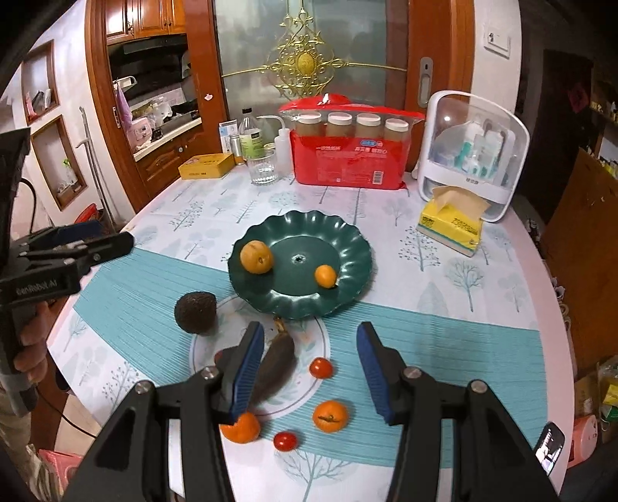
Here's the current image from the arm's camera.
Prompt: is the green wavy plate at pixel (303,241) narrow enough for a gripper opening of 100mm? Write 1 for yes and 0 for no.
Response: 0

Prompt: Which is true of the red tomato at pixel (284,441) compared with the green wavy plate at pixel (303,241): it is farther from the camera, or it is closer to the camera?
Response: closer

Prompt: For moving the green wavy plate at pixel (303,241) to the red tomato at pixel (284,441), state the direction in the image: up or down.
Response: down

